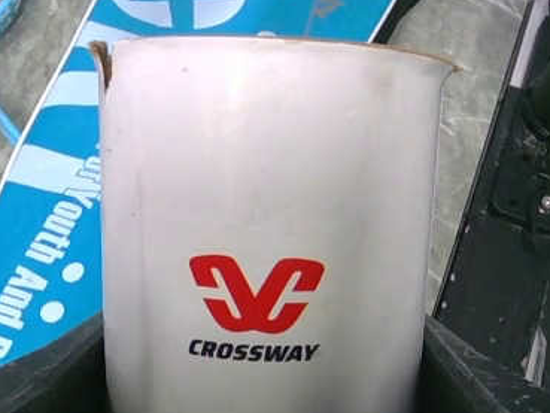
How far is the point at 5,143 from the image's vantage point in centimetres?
41.7

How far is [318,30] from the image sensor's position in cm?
43.7

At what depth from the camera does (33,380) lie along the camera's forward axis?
9.2cm

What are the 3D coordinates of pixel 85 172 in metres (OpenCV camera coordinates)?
(-0.112, -0.020, 0.353)

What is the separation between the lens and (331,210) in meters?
0.085

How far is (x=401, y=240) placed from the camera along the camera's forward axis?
0.303ft

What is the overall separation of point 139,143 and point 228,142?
1.5 centimetres

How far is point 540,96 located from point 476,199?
8.8 centimetres

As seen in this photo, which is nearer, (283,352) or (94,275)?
(283,352)

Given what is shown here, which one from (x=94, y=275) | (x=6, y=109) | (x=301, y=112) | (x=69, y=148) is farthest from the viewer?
(x=6, y=109)

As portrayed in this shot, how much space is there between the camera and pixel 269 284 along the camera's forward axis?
0.280ft

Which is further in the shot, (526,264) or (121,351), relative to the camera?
(526,264)

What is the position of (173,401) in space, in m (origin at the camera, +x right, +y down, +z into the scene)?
(-0.016, 0.031, 0.090)

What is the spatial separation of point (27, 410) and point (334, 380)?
1.79 inches

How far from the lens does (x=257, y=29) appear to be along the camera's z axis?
437mm

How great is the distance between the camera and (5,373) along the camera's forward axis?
0.316 ft

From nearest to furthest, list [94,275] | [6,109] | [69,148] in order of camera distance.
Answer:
[94,275], [69,148], [6,109]

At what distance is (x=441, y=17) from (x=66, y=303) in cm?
37.2

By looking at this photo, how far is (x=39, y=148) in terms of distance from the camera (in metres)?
0.359

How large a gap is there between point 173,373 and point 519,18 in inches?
19.51

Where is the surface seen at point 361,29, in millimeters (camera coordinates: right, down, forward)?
(64, -130, 438)

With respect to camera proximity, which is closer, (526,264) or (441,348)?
(441,348)
